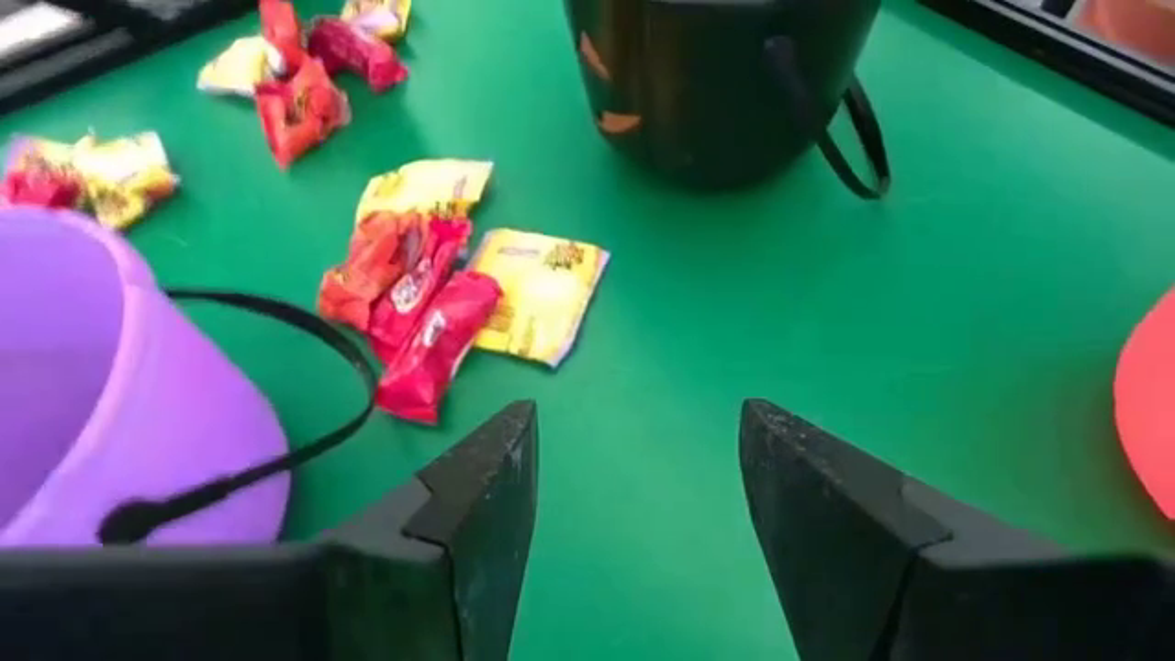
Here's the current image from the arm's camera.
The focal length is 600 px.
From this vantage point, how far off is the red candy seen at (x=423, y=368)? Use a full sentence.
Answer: Along the camera's viewing axis, the red candy seen at (x=423, y=368) is 0.297 m out.
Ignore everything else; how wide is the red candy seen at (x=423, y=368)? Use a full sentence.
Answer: The real width of the red candy seen at (x=423, y=368) is roughly 0.028 m.
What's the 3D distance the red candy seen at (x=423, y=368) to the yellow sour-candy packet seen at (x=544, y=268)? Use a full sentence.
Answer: The estimated distance from the yellow sour-candy packet seen at (x=544, y=268) to the red candy seen at (x=423, y=368) is 0.088 m.
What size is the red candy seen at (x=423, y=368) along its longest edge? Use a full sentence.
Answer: Measured end to end, the red candy seen at (x=423, y=368) is approximately 0.086 m.
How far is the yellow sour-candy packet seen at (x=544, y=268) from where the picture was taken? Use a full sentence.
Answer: The distance from the camera to the yellow sour-candy packet seen at (x=544, y=268) comes out to 0.337 m.
